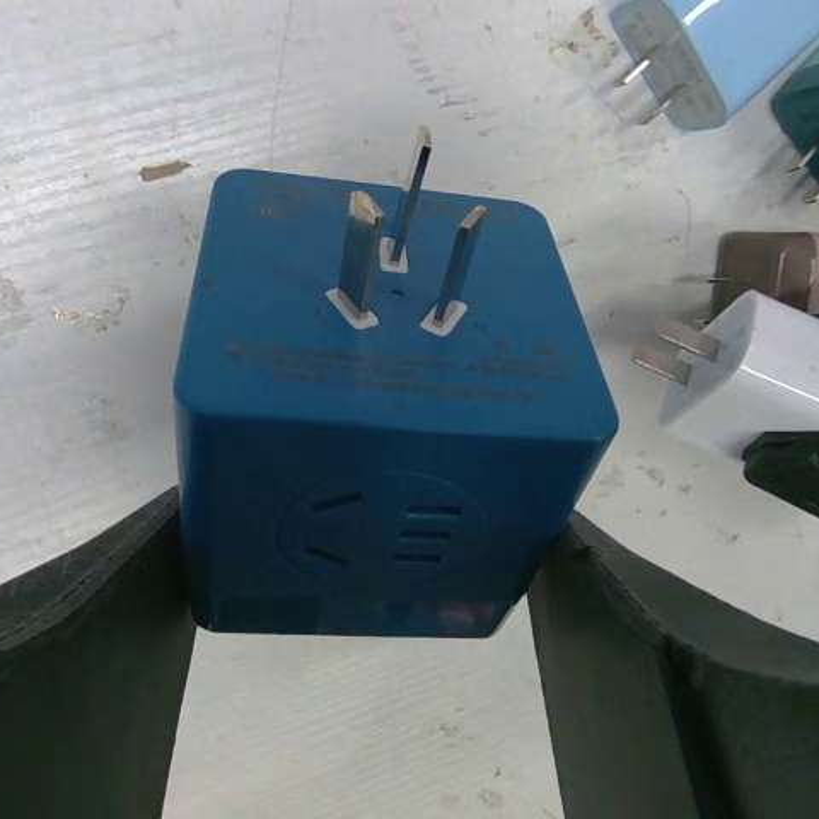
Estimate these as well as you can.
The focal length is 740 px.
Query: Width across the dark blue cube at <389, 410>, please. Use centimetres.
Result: 5.8
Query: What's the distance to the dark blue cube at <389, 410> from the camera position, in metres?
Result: 0.094
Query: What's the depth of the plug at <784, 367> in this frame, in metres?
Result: 0.162
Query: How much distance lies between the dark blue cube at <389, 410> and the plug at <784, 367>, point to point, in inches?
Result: 4.4
